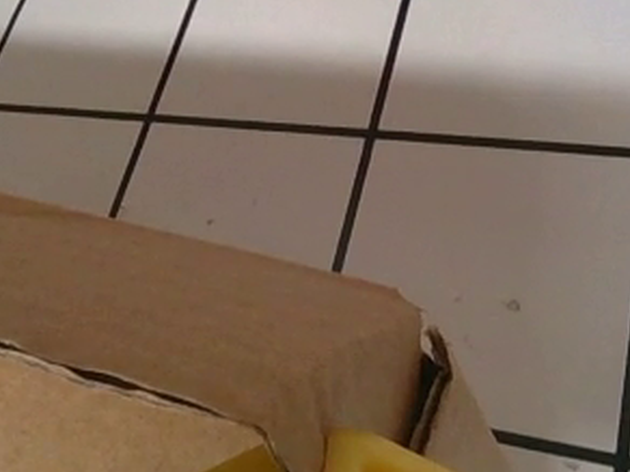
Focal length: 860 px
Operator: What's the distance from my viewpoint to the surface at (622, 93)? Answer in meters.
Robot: Estimated at 0.29 meters.
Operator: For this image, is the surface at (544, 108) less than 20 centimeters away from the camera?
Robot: Nope.
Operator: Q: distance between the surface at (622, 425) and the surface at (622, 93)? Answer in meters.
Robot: Roughly 0.11 meters.
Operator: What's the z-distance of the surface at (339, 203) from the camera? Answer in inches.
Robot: The camera is 12 inches from the surface at (339, 203).
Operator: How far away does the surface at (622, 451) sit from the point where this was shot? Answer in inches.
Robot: I'd estimate 10 inches.
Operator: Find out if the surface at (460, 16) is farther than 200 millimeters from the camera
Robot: Yep.
